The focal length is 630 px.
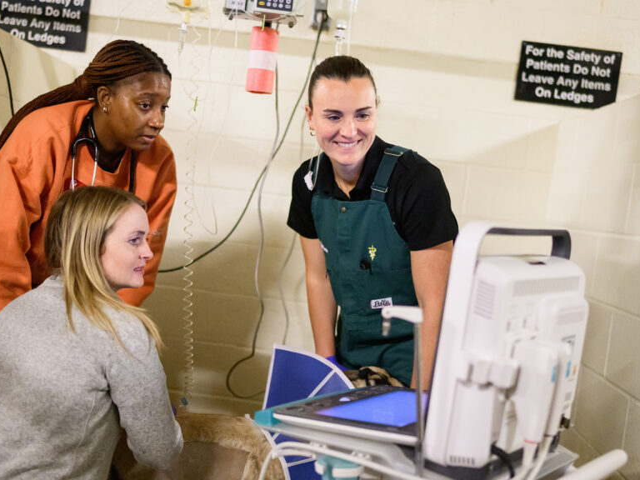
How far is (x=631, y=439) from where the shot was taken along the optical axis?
169 cm

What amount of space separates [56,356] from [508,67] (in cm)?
188

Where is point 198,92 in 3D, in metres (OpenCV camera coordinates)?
(-0.46, -0.56, 2.38)

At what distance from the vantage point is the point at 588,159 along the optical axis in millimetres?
2154

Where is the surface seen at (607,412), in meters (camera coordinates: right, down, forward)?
(0.81, 0.49, 1.84)

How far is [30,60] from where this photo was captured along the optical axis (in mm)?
2097

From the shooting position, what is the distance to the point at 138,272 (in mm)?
1392

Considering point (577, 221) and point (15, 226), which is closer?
point (15, 226)

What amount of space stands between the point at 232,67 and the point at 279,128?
0.29m

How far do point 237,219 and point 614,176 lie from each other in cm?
130

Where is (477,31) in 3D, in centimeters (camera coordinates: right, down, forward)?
(57, -76, 233)

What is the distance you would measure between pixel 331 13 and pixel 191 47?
54 centimetres

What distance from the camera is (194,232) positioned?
8.06 feet

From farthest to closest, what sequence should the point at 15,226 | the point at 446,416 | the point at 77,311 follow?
the point at 15,226 > the point at 77,311 > the point at 446,416

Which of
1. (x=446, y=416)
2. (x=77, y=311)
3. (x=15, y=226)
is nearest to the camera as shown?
(x=446, y=416)

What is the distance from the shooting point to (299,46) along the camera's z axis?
235cm

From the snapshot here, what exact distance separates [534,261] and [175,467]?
1.24 metres

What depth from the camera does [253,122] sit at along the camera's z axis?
7.86 feet

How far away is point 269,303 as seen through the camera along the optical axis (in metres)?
2.48

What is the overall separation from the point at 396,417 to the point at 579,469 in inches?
10.9

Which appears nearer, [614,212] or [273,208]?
[614,212]

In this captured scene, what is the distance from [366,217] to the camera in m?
1.65

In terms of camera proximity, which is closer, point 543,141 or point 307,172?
point 307,172
